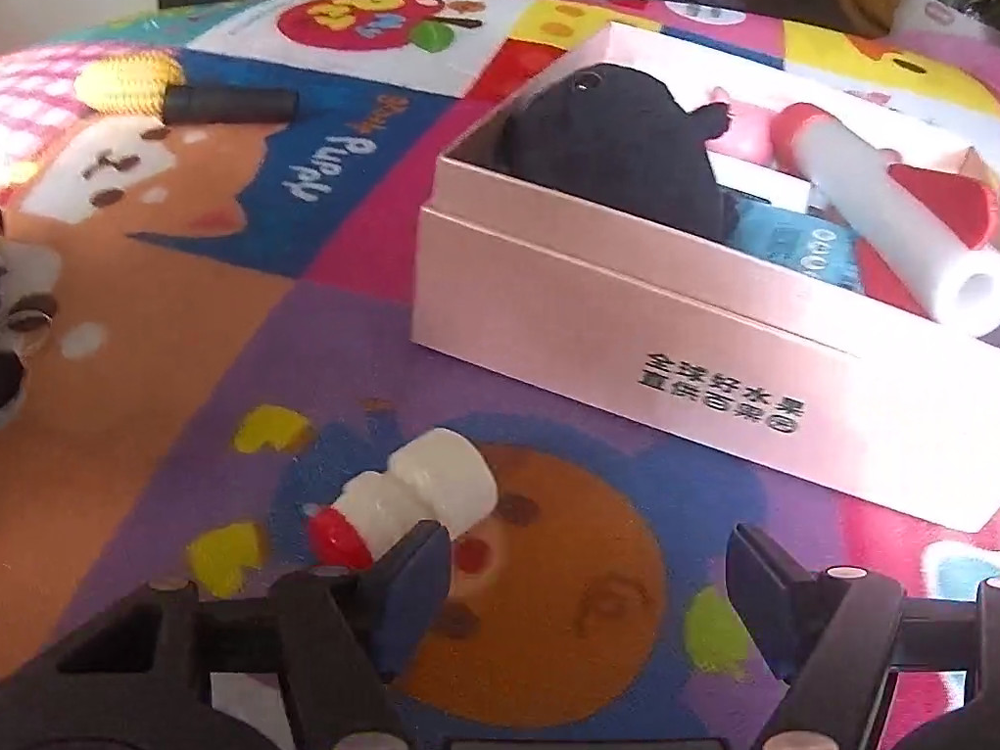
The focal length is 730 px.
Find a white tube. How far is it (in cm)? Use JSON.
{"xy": [964, 289], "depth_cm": 19.2}
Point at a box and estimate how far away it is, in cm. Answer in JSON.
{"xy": [664, 328], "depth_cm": 20.8}
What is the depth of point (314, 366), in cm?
22.6
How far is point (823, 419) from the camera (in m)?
0.210
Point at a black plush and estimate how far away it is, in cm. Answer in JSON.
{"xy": [610, 138], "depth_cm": 21.7}
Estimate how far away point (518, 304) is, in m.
0.217
